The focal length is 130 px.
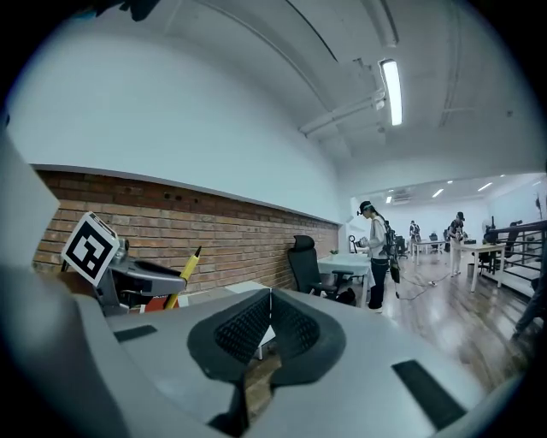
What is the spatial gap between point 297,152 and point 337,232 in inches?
80.95

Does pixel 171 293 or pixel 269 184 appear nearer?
pixel 171 293

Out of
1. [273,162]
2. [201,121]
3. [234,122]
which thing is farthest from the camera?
[273,162]

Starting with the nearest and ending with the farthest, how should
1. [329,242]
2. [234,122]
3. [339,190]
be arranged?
[234,122]
[329,242]
[339,190]

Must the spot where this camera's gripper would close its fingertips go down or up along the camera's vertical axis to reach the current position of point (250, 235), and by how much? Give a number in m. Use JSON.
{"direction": "down", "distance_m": 0.056}

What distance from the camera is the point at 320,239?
211.9cm

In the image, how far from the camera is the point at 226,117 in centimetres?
83.6

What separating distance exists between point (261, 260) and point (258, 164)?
85.2cm

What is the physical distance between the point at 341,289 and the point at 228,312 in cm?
302.1

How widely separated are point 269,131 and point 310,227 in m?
1.374

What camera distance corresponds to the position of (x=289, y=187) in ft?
4.423

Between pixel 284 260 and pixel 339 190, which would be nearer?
pixel 284 260

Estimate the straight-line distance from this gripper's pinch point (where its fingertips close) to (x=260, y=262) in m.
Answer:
1.082

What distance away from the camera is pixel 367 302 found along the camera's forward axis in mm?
1422

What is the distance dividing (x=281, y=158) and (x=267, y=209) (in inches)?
22.64

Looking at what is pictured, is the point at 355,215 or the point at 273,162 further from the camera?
the point at 355,215

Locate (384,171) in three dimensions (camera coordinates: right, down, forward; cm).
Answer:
(238.7, -111.9, 220.2)

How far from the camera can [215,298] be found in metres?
0.594

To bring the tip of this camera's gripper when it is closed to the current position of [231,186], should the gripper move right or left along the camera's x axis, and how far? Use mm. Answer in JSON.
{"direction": "left", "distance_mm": 289}

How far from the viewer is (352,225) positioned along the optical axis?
3.040 m

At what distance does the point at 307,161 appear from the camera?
1747 millimetres

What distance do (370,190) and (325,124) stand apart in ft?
5.757

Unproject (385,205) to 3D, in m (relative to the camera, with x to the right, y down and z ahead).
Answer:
(3.525, -0.551, 3.363)

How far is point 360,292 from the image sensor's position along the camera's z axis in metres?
2.124

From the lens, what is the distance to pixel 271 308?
0.101 metres

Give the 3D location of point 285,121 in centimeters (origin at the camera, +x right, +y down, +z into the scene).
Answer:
(15.7, -136.8, 147.0)

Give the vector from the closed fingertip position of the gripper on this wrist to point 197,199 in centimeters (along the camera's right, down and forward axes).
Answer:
(-51.6, -21.1, 68.9)
